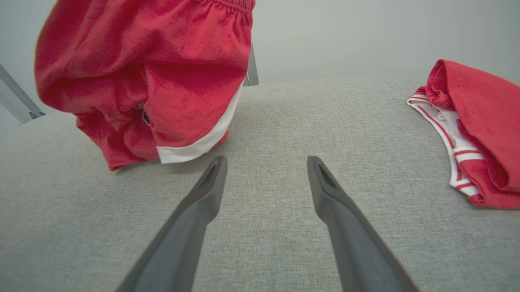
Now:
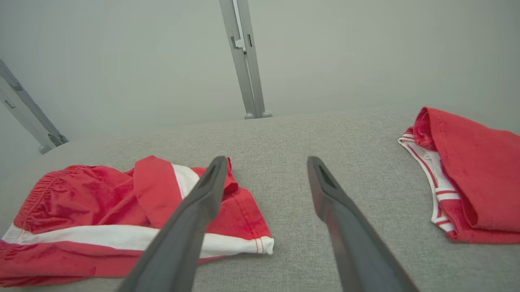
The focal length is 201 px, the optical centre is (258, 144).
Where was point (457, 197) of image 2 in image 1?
[481, 157]
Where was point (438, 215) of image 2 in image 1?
[458, 178]
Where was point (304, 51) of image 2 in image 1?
[302, 14]
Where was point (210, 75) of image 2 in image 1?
hidden
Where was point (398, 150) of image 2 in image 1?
[407, 112]
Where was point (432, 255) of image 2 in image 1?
[453, 223]
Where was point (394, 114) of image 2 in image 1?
[400, 78]
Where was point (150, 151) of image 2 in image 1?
hidden
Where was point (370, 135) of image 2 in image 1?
[375, 97]
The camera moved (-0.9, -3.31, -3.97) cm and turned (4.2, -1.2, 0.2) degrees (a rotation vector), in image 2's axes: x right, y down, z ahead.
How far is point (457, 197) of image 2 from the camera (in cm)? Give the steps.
In image 1: (481, 157)
Lens distortion: too large to triangulate
Estimated depth ≈ 20.3 cm
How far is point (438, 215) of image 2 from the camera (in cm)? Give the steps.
In image 1: (458, 178)
Lens distortion: too large to triangulate
Estimated depth ≈ 20.0 cm
